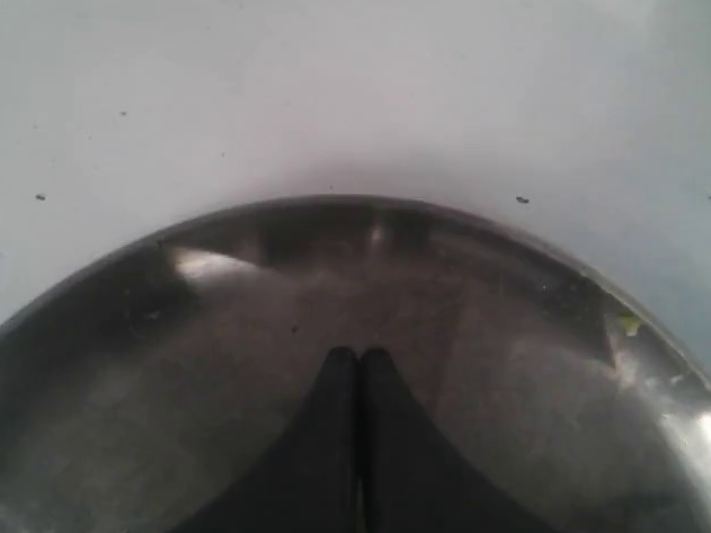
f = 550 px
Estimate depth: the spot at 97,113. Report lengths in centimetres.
approx. 19.8 centimetres
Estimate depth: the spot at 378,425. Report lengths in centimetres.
approx. 8.6 centimetres
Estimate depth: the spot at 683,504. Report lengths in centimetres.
approx. 16.3 centimetres
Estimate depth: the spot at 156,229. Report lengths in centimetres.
approx. 18.3 centimetres
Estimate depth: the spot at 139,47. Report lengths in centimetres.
approx. 21.1 centimetres
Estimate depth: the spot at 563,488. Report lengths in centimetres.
approx. 16.1 centimetres
